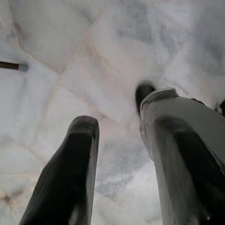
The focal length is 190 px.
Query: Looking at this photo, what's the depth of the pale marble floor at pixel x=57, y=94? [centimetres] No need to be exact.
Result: 64 cm
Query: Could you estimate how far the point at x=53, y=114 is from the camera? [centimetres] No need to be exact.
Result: 65 cm
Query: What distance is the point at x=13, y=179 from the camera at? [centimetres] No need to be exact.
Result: 72 cm
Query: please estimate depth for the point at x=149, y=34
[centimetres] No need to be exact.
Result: 58 cm
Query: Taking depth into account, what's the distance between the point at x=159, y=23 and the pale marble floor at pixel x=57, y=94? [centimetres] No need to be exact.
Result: 40 cm
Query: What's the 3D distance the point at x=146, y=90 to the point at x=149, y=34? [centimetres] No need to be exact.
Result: 17 cm
